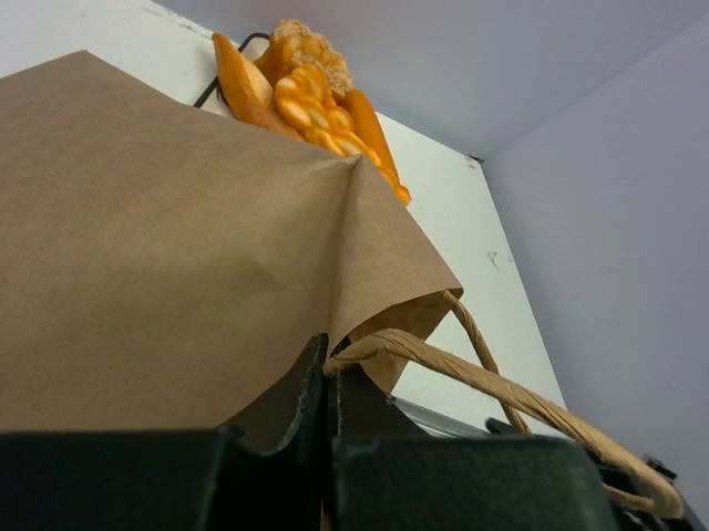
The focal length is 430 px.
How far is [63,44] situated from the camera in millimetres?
408

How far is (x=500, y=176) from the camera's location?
1.002 meters

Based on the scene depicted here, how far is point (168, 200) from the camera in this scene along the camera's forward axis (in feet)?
0.815

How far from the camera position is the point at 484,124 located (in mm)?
903

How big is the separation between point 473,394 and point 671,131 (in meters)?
0.599

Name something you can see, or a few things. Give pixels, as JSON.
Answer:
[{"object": "cord handle", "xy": [486, 375]}]

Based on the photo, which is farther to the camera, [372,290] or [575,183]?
[575,183]

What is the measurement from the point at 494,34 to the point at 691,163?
1.340ft

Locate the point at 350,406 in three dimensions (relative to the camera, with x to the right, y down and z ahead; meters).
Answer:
(-0.002, 0.027, 0.085)

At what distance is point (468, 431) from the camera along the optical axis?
0.579 m

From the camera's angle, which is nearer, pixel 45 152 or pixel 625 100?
pixel 45 152

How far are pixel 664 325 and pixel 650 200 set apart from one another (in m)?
0.225

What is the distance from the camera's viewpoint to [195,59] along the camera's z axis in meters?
0.518

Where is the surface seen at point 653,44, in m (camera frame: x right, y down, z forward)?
(0.535, -0.412, 0.784)

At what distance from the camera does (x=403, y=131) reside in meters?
0.807

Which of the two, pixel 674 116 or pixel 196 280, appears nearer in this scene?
pixel 196 280

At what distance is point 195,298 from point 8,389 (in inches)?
4.18

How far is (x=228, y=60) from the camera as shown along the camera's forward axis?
1.632ft
